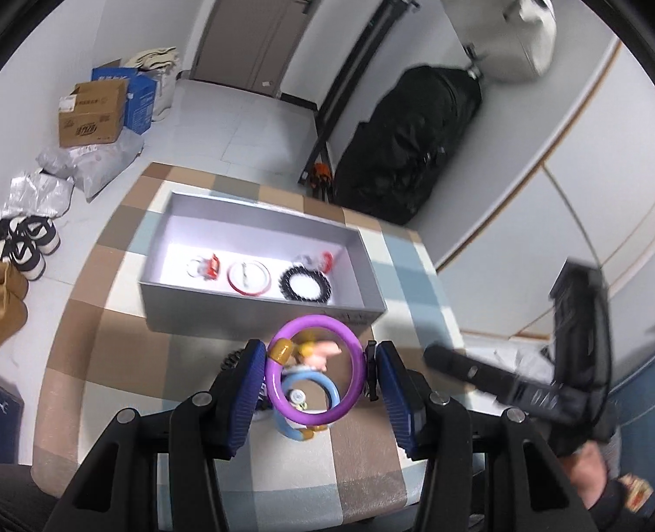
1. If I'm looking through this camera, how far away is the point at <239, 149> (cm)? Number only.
122.0
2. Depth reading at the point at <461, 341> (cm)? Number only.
32.0
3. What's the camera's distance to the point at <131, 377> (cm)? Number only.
14.0
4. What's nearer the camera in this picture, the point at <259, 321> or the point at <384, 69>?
point at <259, 321>
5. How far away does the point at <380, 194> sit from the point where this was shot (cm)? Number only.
56.6
